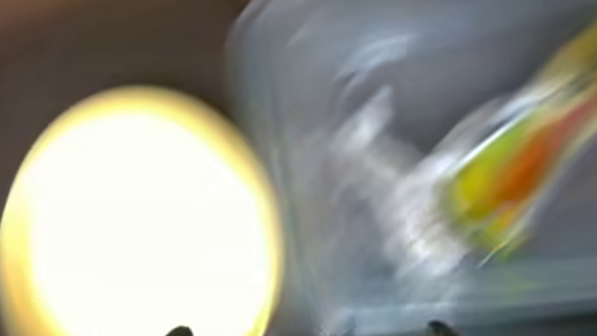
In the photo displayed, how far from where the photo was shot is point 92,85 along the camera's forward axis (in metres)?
0.333

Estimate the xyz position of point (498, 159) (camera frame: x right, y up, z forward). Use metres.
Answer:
(0.090, 0.004, 0.233)

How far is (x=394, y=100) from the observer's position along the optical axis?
274 millimetres

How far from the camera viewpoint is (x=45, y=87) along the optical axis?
0.344 metres

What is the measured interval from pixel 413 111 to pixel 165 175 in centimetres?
15.0

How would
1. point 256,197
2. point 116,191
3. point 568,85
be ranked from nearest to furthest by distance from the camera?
1. point 568,85
2. point 256,197
3. point 116,191

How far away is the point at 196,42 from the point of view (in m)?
0.313

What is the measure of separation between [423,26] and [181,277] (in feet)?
0.648

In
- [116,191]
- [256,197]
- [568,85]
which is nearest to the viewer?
[568,85]

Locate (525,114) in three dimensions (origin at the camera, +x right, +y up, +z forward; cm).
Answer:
(10.1, 2.4, 22.9)

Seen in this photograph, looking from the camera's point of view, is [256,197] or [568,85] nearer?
[568,85]

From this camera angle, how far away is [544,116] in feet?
0.753

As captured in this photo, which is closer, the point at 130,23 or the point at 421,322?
the point at 421,322

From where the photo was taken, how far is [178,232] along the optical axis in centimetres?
31.1

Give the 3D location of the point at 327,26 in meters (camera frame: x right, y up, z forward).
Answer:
(0.016, 0.079, 0.290)

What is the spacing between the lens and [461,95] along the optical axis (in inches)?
10.36

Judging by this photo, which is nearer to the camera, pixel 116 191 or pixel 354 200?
pixel 354 200

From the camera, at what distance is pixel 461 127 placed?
255mm

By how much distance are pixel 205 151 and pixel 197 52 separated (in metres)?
0.061

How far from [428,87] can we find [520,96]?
49 mm

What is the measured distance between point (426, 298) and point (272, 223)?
0.296ft

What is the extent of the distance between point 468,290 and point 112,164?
0.220 meters

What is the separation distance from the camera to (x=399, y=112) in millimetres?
273
